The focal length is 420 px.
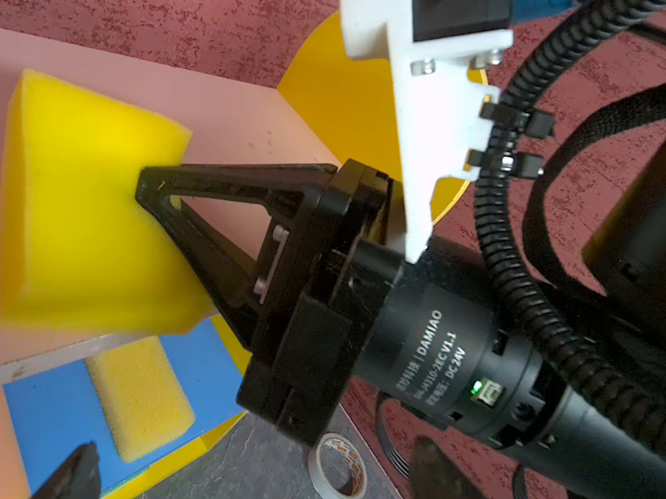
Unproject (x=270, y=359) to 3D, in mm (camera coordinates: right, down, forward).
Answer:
(-20, 32, 131)

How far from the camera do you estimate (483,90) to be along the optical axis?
139mm

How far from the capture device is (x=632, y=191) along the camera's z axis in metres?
0.136

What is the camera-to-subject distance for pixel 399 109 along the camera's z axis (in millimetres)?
124

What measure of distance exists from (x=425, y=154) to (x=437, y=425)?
0.295ft

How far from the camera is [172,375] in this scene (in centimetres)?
41.1

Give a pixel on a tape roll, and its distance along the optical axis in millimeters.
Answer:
[337, 470], 687 millimeters

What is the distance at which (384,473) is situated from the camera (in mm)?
790

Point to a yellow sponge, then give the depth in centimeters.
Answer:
(82, 213), 13.9 centimeters

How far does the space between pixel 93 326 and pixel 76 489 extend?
0.244 ft

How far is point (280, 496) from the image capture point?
0.600 m

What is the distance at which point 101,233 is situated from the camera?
0.471ft

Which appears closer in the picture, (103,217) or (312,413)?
(312,413)

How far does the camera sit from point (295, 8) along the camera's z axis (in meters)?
0.486

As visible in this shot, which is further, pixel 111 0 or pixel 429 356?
pixel 111 0

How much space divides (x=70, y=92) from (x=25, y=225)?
49 mm

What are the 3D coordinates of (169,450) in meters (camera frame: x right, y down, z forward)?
(-0.159, 0.180, 0.393)

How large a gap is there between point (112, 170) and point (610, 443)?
0.596 feet

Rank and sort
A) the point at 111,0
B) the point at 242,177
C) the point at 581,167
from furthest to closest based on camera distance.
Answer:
the point at 581,167 > the point at 111,0 > the point at 242,177
